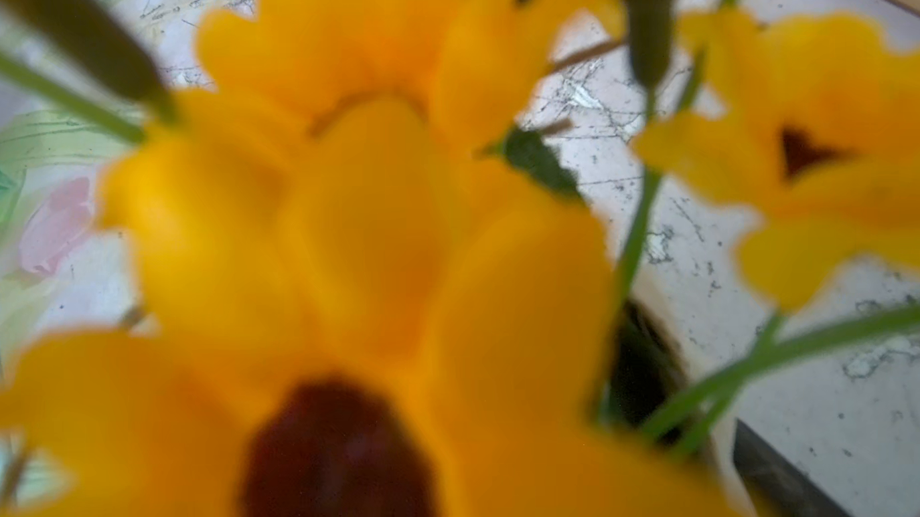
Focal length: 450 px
I'm aiming for the sunflower near (x=258, y=509): left or right from here? Format: JSON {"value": "left"}
